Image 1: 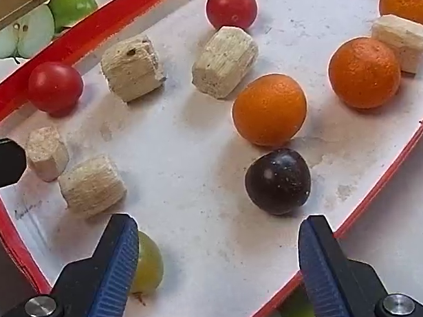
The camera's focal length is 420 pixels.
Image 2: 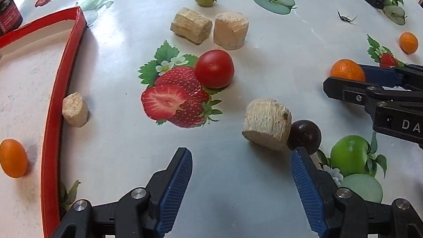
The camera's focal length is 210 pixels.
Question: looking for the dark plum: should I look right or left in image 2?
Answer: Right

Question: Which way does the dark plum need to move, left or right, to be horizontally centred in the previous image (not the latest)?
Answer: Left

